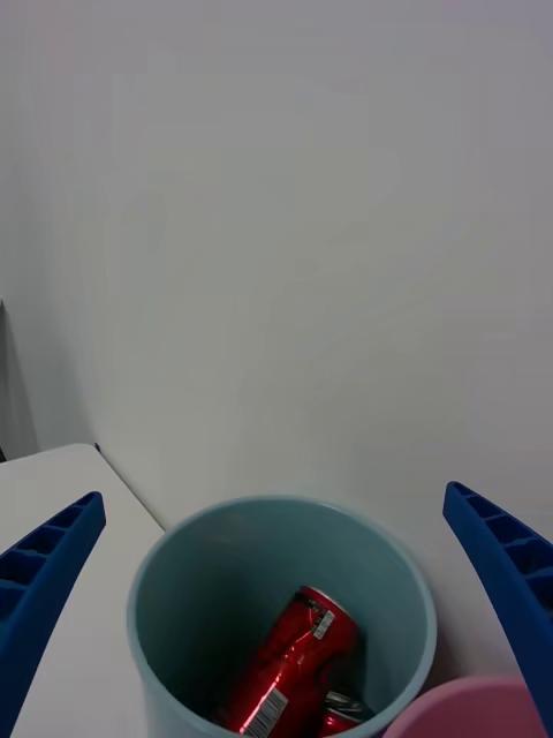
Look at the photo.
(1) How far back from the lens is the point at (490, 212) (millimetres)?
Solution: 207
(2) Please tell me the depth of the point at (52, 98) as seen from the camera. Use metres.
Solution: 0.629
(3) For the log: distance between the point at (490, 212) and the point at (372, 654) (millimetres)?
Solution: 292
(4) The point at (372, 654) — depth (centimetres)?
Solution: 31.3
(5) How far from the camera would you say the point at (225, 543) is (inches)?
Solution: 12.8
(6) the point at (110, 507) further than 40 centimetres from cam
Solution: yes
